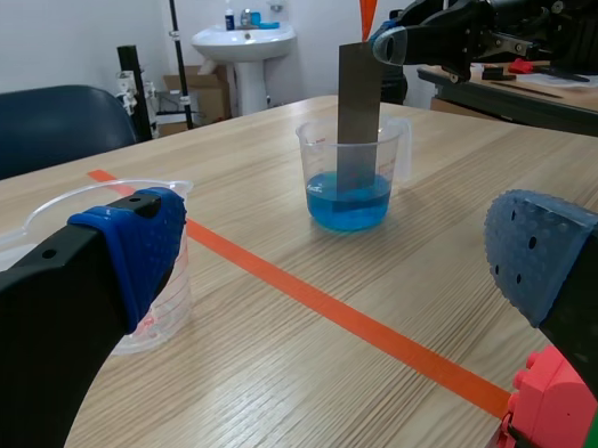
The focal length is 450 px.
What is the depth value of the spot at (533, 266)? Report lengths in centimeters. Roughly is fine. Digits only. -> 10
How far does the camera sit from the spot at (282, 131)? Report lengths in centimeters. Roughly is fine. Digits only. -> 71
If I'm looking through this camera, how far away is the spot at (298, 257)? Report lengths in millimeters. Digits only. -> 371
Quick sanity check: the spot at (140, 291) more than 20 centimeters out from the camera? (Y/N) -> N
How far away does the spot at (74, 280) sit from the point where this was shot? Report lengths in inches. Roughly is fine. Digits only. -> 3
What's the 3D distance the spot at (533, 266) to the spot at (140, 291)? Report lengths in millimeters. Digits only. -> 86
